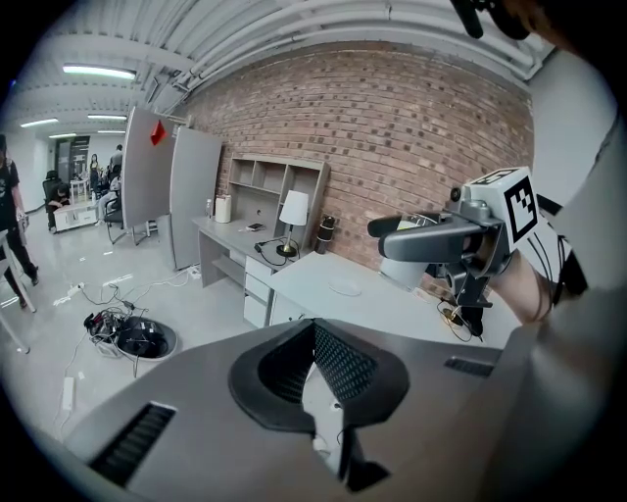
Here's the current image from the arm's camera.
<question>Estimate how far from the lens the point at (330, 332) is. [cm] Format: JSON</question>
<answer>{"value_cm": 8.0}</answer>
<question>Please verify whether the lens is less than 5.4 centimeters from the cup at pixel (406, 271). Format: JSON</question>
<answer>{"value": false}</answer>
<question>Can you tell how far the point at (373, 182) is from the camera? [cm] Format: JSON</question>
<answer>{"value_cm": 85.8}</answer>
